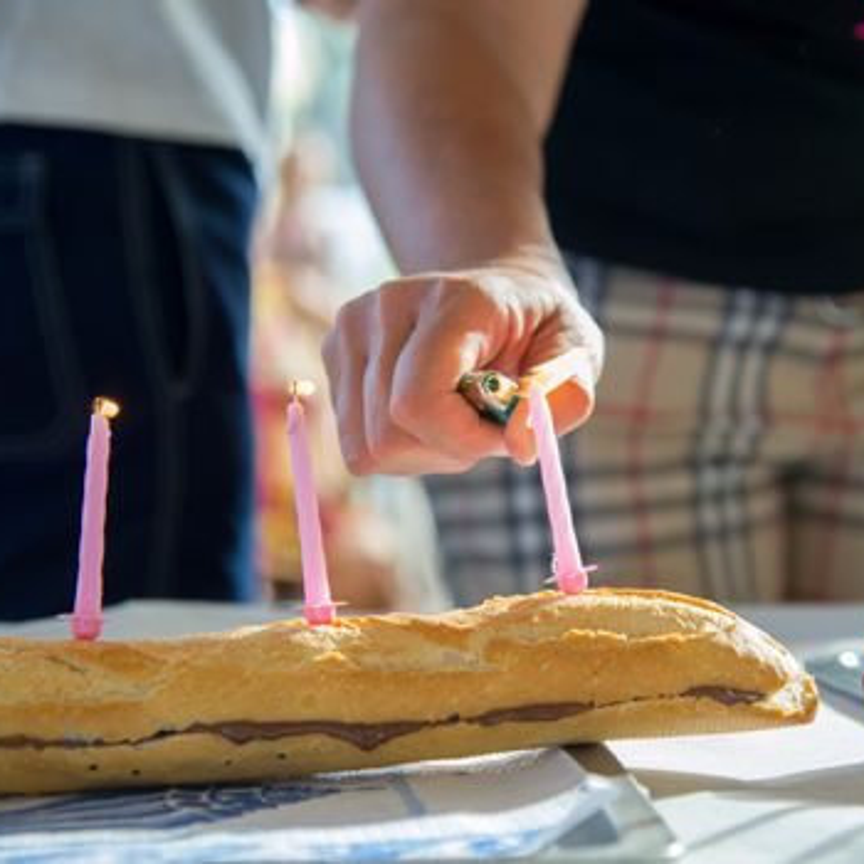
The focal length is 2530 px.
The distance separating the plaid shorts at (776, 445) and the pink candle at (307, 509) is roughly 51.3 cm.
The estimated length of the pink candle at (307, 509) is 7.9 cm.
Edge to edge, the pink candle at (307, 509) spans 0.8 cm.
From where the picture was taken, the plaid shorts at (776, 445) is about 129.6 cm away.
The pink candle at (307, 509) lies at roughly 82.1 cm from the camera.
